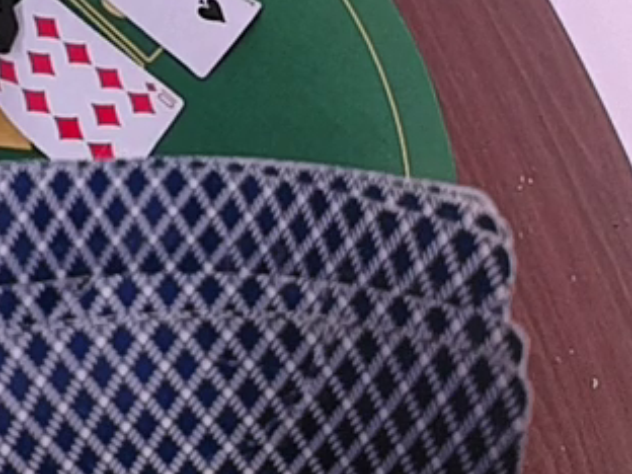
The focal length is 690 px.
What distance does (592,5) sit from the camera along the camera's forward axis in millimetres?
492

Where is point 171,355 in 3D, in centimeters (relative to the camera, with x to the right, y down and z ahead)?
(-1.3, 1.1, 6.2)

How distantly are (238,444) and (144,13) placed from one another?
26.8 centimetres

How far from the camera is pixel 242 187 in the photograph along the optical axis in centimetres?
6.8

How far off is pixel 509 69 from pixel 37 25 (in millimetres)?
310

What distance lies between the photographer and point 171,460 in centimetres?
6.3

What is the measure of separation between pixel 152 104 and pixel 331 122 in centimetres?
9.5

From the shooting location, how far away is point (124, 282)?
0.208 ft

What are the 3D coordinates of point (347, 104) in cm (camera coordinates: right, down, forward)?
(1.7, -6.8, 35.0)

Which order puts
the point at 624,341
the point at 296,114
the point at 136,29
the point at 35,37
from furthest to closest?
1. the point at 624,341
2. the point at 296,114
3. the point at 136,29
4. the point at 35,37

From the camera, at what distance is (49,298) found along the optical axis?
0.062 meters

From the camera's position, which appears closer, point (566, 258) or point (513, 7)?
point (566, 258)

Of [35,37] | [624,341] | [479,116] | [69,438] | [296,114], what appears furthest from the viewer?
[624,341]

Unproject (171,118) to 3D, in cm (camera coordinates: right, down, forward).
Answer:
(-6.2, -5.0, 28.6)

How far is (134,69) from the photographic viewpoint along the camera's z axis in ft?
0.931

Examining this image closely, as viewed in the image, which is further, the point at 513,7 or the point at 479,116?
the point at 513,7

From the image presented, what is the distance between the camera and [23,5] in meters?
0.259

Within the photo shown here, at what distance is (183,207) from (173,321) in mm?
12

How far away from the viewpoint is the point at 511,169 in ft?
1.370

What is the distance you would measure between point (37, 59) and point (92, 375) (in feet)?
0.764

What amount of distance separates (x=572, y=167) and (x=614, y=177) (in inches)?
2.31

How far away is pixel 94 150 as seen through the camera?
264mm
